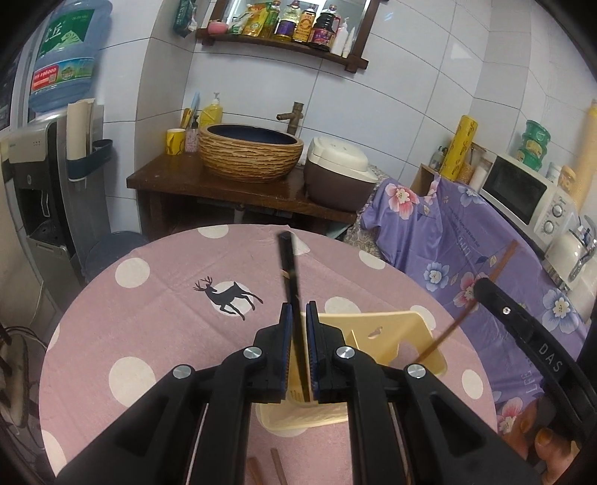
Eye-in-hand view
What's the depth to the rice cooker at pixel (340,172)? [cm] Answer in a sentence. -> The rice cooker at pixel (340,172) lies at roughly 60.8 cm from the camera.
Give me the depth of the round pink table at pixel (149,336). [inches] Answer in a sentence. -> The round pink table at pixel (149,336) lies at roughly 9.7 in from the camera.
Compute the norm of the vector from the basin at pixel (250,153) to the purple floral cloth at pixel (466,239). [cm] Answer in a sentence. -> The estimated distance from the purple floral cloth at pixel (466,239) to the basin at pixel (250,153) is 85.1 cm.
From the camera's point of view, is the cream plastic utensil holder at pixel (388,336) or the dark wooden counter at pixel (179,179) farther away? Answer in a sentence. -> Looking at the dark wooden counter at pixel (179,179) and the cream plastic utensil holder at pixel (388,336), the one further back is the dark wooden counter.
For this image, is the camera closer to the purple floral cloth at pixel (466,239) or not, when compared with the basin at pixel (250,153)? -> no
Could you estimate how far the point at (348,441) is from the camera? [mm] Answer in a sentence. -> The z-distance from the camera to the point at (348,441) is 202 mm.
